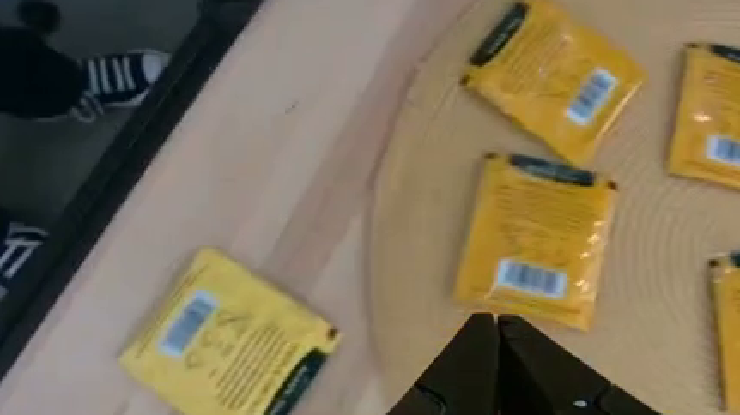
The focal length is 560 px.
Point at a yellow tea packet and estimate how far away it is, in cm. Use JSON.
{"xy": [531, 266], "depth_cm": 25.7}
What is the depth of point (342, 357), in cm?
24.8
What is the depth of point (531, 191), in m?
0.264
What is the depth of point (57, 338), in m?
0.241
